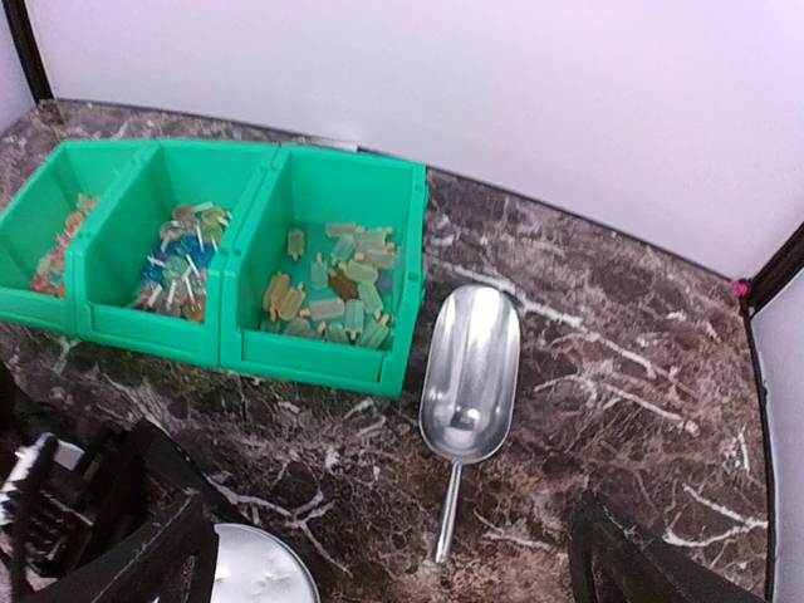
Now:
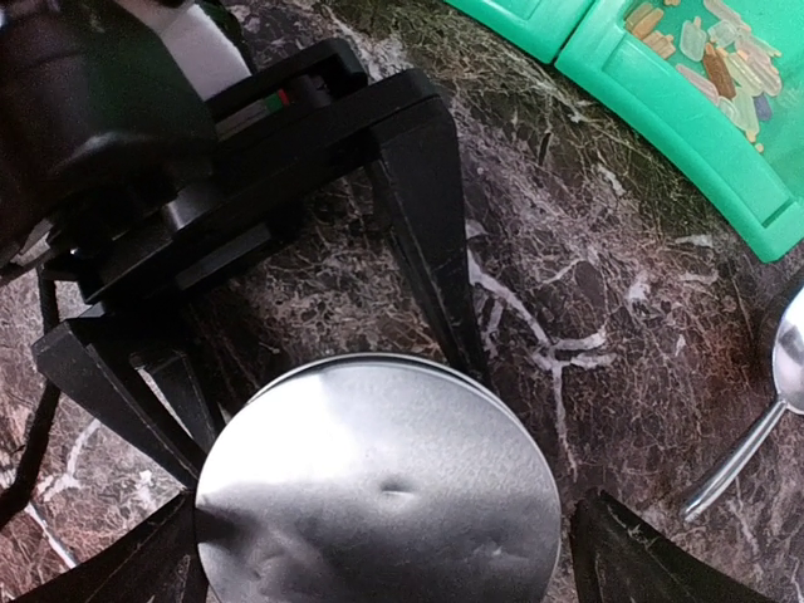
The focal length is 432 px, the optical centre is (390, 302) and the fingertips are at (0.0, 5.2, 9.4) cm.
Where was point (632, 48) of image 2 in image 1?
[249, 339]
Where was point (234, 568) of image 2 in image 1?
out of view
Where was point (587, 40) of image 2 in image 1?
[227, 348]
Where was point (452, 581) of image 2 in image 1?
out of view
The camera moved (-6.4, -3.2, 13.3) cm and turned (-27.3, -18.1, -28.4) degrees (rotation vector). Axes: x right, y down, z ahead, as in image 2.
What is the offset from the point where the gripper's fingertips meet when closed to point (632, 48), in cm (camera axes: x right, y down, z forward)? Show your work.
Same point in image 1: (249, 339)
Lens distortion: too large to triangulate
Estimated depth ≈ 11.9 cm
Right of the camera ≈ 8.7 cm
Down from the camera ≈ -9.1 cm
Offset = (right, down, depth) - fingertips = (8.7, -9.1, 11.9) - (0.0, 5.2, 9.4) = (8.7, -14.3, 2.5) cm
Is that point where the fingertips would close? no
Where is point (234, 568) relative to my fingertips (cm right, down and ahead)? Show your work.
Same point in image 1: out of view, so can't triangulate
Estimated depth ≈ 8.0 cm
Right of the camera ≈ -3.5 cm
Down from the camera ≈ 6.0 cm
Offset = (right, down, depth) - fingertips = (-3.5, 6.0, 8.0) - (0.0, 5.2, 9.4) = (-3.5, 0.8, -1.4) cm
Is that point where the fingertips would close? maybe
